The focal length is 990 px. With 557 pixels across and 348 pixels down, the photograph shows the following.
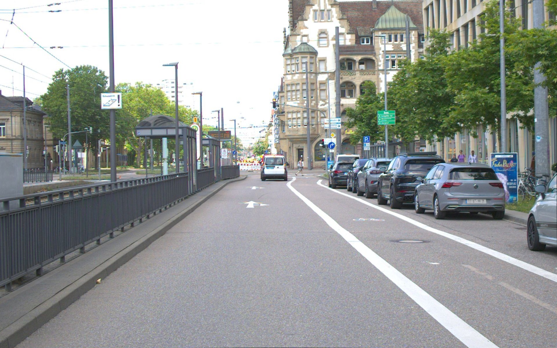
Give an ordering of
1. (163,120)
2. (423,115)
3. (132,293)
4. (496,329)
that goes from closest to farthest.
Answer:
(496,329), (132,293), (163,120), (423,115)

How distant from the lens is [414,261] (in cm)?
1511

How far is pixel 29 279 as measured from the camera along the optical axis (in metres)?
10.7

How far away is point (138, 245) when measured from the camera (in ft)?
53.4

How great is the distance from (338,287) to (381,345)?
364cm

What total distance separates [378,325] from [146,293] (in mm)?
3143

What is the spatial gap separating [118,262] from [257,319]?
4.50m

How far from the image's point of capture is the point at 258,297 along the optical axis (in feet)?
36.3

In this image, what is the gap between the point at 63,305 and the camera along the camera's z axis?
9.67 metres

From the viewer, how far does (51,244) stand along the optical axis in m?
11.8

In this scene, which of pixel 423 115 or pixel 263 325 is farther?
pixel 423 115

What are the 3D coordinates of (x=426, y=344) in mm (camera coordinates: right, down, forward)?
(1241, 1443, 8268)

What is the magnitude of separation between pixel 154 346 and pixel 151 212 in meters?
13.9

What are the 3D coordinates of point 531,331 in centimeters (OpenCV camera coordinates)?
(231, 145, 899)

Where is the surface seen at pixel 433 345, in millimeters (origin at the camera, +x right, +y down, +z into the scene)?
(1298, 1437, 8223)

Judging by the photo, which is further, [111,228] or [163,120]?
[163,120]

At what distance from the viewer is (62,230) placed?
491 inches

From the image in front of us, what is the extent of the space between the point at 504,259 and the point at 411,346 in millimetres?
7644

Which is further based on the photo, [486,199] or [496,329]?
[486,199]

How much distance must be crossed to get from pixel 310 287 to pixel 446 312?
230 centimetres

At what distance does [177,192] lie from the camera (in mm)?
28001

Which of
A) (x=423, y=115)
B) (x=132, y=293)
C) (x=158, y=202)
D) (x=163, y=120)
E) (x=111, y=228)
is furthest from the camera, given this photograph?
(x=423, y=115)

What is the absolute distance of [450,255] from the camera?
53.0 feet
